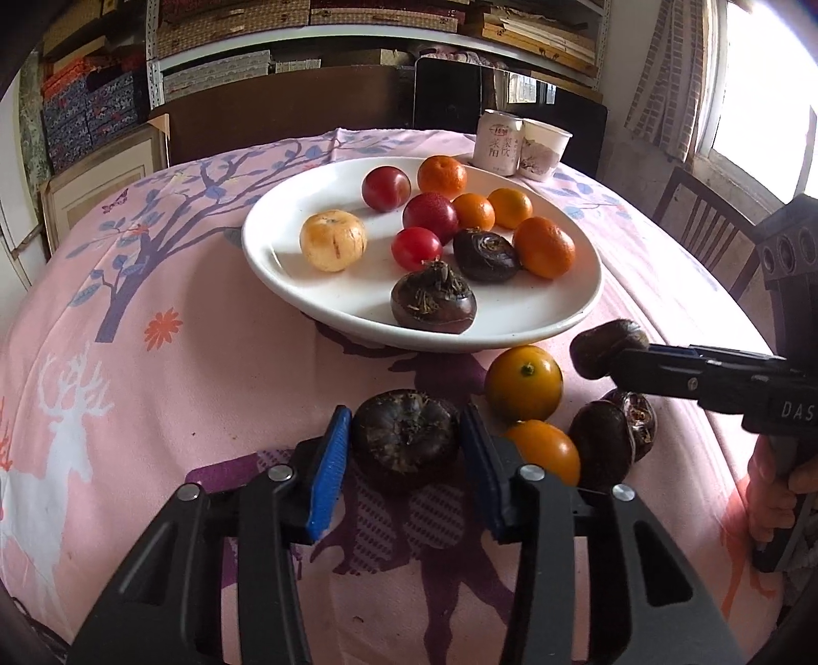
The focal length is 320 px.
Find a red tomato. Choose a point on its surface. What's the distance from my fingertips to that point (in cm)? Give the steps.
Where the fingertips would meet: pixel (404, 418), depth ≈ 13.1 cm
Red tomato: pixel (415, 245), depth ≈ 18.1 cm
Forward = object depth − fingertip depth = 18.1 − 13.1 = 5.0 cm
Right of the fingertips ≈ 0.7 cm
Down from the fingertips ≈ -8.9 cm
Total distance = √(forward² + right² + down²) = √(5.0² + 0.7² + (-8.9)²) = 10.2 cm
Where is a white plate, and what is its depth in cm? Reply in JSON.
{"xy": [524, 310], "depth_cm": 18.2}
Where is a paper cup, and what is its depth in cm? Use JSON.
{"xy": [543, 141], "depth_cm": 33.4}
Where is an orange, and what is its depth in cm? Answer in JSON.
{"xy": [546, 252], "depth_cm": 18.3}
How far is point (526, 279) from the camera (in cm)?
20.4
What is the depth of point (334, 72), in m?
0.752
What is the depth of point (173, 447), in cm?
11.4
